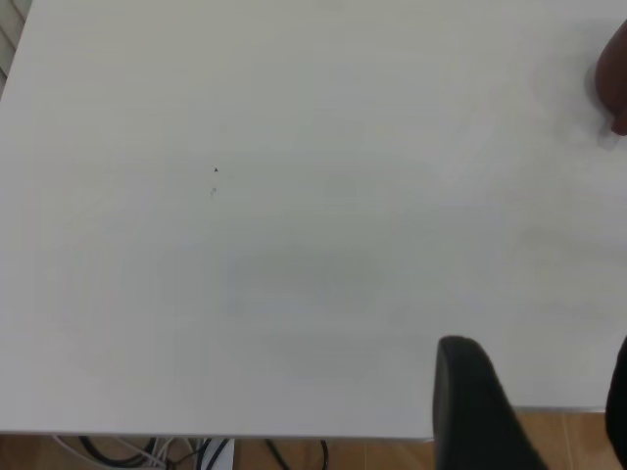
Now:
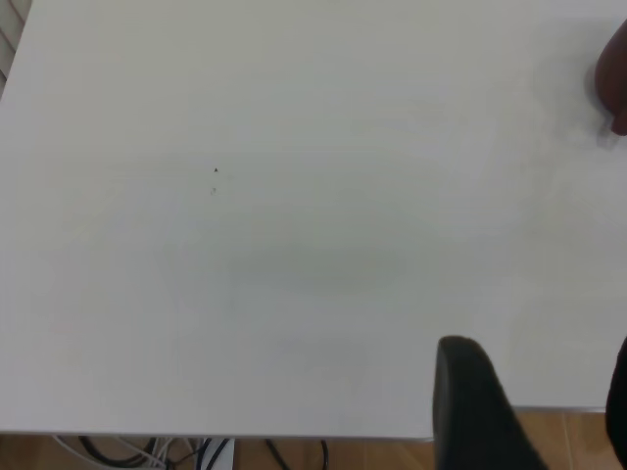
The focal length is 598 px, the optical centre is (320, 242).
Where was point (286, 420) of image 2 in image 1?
[285, 421]
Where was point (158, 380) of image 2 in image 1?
[157, 380]
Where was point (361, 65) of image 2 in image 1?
[361, 65]
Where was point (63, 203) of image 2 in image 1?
[62, 203]
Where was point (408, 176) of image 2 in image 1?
[407, 176]
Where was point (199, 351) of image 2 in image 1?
[198, 351]
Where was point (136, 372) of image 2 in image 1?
[135, 372]
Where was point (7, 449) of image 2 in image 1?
[7, 449]
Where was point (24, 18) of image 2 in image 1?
[24, 16]
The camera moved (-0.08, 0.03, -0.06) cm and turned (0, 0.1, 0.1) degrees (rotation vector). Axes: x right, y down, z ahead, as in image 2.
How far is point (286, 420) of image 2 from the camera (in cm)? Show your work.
Same point in image 1: (285, 421)
Lens distortion: small
Without the rotation = (285, 421) rotated by (0, -0.1, -0.1) degrees = (284, 421)
Shift in x = 284 - 286 = -2 px, too small to triangulate
Depth by eye ≈ 46.3 cm
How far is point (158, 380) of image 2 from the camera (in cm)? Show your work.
Same point in image 1: (157, 380)
Lens distortion: small
Without the rotation = (157, 380) rotated by (0, -0.1, -0.1) degrees = (156, 380)
Shift in x = 156 - 158 = -2 px, too small to triangulate
Depth by eye ≈ 47.8 cm
